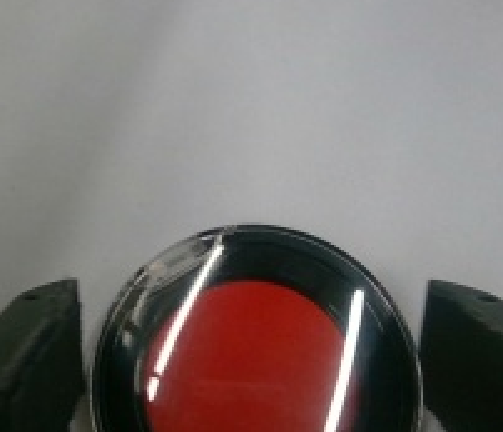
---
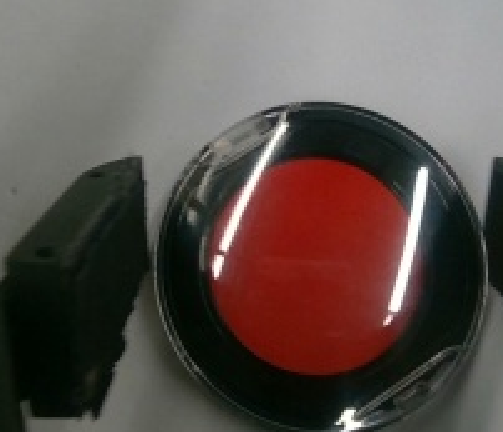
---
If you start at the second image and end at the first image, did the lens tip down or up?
Up
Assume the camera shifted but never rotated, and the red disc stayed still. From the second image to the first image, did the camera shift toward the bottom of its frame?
No
